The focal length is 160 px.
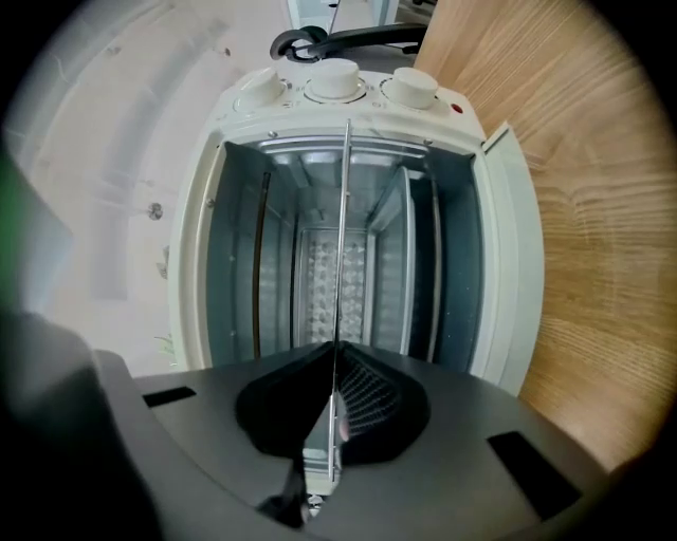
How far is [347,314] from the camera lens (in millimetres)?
320

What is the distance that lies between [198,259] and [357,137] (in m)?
0.14

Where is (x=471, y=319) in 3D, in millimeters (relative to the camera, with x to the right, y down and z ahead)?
(113, 47, 111)

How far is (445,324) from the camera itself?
0.14 metres

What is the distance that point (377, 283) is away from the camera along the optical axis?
306 millimetres

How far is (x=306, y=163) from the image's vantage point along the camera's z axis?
132mm

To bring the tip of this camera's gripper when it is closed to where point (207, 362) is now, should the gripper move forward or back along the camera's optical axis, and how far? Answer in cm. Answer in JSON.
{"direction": "back", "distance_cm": 1.9}

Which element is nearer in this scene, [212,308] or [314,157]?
[212,308]

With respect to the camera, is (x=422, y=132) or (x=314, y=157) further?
(x=314, y=157)

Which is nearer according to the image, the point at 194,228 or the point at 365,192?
the point at 194,228

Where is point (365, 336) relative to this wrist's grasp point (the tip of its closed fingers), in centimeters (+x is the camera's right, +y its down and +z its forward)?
(6.2, 9.5, 20.7)

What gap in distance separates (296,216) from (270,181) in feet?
0.38

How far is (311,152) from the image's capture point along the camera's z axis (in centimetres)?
11.8

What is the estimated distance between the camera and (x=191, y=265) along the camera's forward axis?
0.277 ft

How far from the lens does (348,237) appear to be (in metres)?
0.33

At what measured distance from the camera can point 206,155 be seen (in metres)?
0.09

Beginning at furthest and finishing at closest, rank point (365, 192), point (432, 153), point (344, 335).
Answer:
point (344, 335) > point (365, 192) > point (432, 153)

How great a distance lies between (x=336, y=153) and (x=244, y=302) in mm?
157

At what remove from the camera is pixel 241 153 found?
0.11 meters

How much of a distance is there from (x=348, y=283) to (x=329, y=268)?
49mm

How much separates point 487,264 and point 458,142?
0.326 ft

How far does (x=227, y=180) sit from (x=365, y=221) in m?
0.23

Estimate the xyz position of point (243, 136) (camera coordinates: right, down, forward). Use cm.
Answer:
(-7.4, -10.0, 9.3)

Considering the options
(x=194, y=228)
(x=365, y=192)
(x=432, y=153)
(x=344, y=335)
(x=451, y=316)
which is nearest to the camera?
(x=194, y=228)

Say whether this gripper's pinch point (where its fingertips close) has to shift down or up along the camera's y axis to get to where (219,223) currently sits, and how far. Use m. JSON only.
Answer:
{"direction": "up", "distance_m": 0.085}

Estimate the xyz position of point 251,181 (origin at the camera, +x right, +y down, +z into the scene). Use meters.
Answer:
(-0.084, -0.081, 0.132)

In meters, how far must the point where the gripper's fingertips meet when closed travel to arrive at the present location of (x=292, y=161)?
0.15
